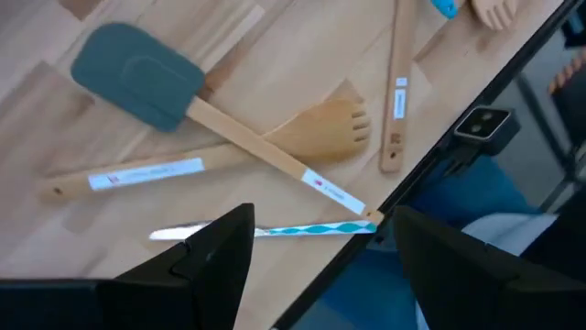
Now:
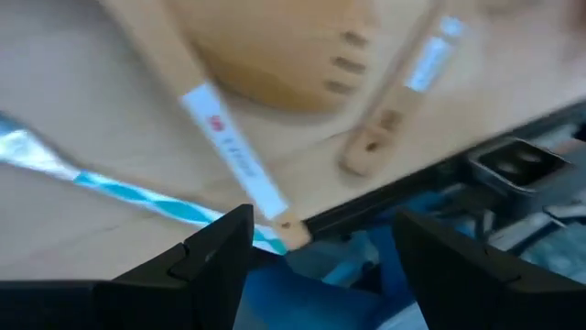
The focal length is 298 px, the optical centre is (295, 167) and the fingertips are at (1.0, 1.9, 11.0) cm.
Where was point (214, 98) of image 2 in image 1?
[313, 172]
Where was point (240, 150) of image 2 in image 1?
[333, 189]
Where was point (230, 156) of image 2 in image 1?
[329, 193]
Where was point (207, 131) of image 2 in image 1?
[316, 187]
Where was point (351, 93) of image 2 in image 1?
[368, 137]
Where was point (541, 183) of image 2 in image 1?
[498, 129]
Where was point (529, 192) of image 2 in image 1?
[493, 137]
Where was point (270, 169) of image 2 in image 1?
[349, 190]
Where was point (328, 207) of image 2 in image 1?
[387, 196]
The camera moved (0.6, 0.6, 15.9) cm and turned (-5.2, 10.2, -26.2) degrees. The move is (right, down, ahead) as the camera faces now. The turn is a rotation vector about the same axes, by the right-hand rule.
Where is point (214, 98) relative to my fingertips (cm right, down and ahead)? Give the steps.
Same point in image 1: (313, 172)
Lens distortion: small
Without the rotation = (313, 172) rotated by (5.2, -10.2, 26.2) degrees = (264, 141)
Shift in x = 264 − 214 = 50 px
Pixels from centre = 264 − 295 = -31 px
Depth = (focal length × move right − pixels from centre × move ahead) / shift = (298 × 0.6 − (-31) × 15.9) / 50 = (178.8 − (-492.9)) / 50 = 671.7 / 50 = 13.4 cm
Right of the camera = (x − centre x) × depth / focal length = (214 − 295) × 13.4 / 298 = -3.6 cm
Down from the camera = (y − centre y) × depth / focal length = (98 − 167) × 13.4 / 298 = -3.1 cm
From the fingertips = (right, down, depth) − fingertips = (-3.6, -3.1, 13.4) − (1.0, 1.9, 11.0) = (-4.6, -5.0, 2.4) cm
Between the fingers? no
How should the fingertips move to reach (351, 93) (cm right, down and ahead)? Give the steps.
Same point in image 1: (368, 137)
Lens distortion: small
Without the rotation = (368, 137) rotated by (5.2, -10.2, 26.2) degrees = (327, 135)
Shift in y = 135 − 93 = 42 px
Pixels from centre = 135 − 167 = -32 px
Depth = (focal length × move down − pixels from centre × move ahead) / shift = (298 × 0.6 − (-32) × 15.9) / 42 = (178.8 − (-508.8)) / 42 = 687.6 / 42 = 16.4 cm
Right of the camera = (x − centre x) × depth / focal length = (351 − 295) × 16.4 / 298 = 3.1 cm
Down from the camera = (y − centre y) × depth / focal length = (93 − 167) × 16.4 / 298 = -4.1 cm
From the fingertips = (right, down, depth) − fingertips = (3.1, -4.1, 16.4) − (1.0, 1.9, 11.0) = (2.1, -6.0, 5.4) cm
Between the fingers? no
